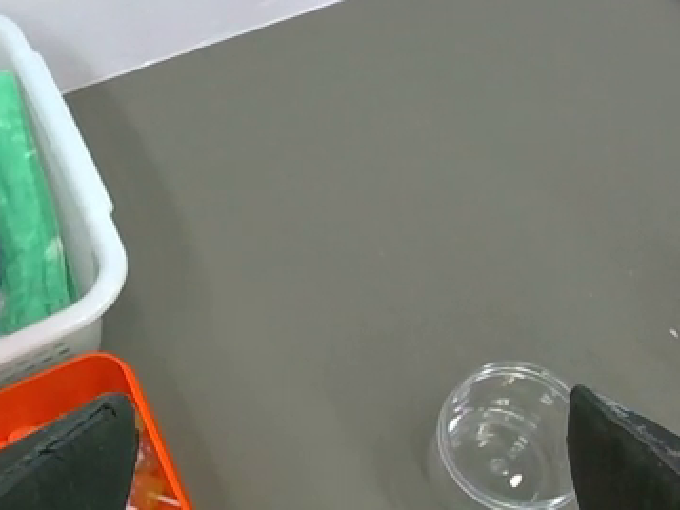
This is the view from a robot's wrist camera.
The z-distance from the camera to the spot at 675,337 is 49 cm.
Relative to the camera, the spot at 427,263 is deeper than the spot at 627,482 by 41 cm.
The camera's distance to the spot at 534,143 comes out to 59 cm.
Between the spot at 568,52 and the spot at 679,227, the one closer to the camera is the spot at 679,227.
